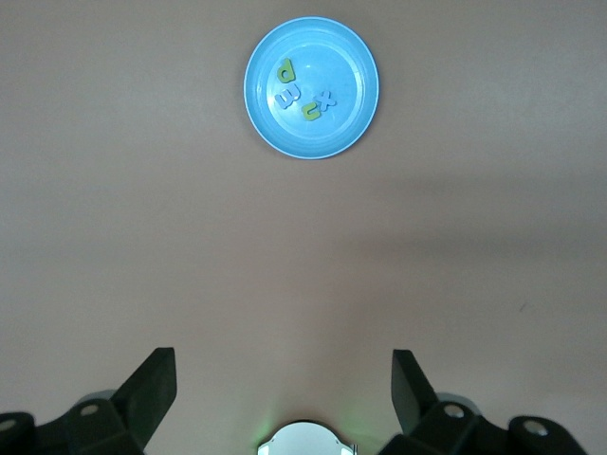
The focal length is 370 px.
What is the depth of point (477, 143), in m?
0.574
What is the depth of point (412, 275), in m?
0.632
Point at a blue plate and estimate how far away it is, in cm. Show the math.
Position in the image: (310, 76)
Edge pixels: (244, 88), (377, 88)
Apparent size = 377 - 244 = 133 px
Physical size ~ 19.9 cm
Distance = focal length * physical size / apparent size = 370 * 19.9 / 133 = 55.4 cm
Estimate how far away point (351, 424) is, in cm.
71.1
